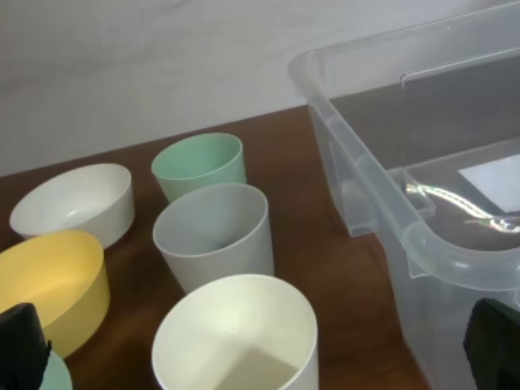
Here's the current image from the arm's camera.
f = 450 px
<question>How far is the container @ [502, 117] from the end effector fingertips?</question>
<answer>40.5 cm</answer>
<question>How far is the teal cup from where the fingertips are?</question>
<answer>31.1 cm</answer>
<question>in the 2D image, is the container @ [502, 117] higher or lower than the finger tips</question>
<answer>higher</answer>
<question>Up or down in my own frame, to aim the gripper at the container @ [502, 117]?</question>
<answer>down</answer>
